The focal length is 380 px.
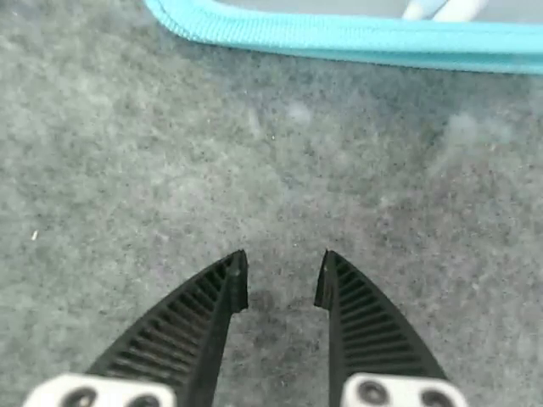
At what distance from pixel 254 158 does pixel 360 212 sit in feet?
0.144

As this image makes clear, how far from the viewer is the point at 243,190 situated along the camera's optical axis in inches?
5.38

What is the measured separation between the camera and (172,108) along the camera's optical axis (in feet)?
0.440

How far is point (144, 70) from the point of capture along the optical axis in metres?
0.133

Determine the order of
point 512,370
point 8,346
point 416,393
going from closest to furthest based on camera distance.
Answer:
1. point 416,393
2. point 8,346
3. point 512,370

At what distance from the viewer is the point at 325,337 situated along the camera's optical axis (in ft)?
0.454

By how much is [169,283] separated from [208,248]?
0.018 m

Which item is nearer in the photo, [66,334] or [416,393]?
[416,393]

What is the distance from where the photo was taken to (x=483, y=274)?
150 millimetres

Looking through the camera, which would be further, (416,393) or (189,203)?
(189,203)

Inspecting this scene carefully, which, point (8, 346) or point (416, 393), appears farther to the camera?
point (8, 346)

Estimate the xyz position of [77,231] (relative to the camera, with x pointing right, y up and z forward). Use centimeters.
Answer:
(-6.6, -0.9, 12.7)

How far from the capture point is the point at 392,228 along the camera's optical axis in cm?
14.5

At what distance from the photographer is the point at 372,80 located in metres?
0.147

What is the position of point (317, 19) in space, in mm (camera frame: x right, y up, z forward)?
(13, 64, 133)

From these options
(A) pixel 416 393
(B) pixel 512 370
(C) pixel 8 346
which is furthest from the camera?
(B) pixel 512 370

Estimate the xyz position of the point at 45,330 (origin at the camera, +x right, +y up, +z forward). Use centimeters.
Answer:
(-7.5, -4.1, 12.4)

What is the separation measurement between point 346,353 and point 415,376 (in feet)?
0.049

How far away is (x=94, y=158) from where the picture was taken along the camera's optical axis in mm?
129

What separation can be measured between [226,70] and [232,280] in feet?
0.246

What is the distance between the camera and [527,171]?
0.511ft

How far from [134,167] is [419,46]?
0.107m

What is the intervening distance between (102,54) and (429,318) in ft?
0.496
